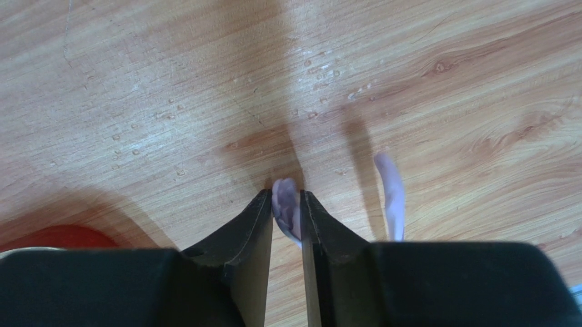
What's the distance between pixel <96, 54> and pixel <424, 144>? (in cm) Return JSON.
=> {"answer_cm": 14.9}
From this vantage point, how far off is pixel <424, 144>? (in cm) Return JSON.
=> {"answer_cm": 15.0}
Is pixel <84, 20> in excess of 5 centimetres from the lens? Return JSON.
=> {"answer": true}
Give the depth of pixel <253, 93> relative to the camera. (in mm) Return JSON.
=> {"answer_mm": 121}
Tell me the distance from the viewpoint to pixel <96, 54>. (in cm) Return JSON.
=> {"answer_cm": 10.5}
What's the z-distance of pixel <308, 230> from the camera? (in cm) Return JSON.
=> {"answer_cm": 9.4}
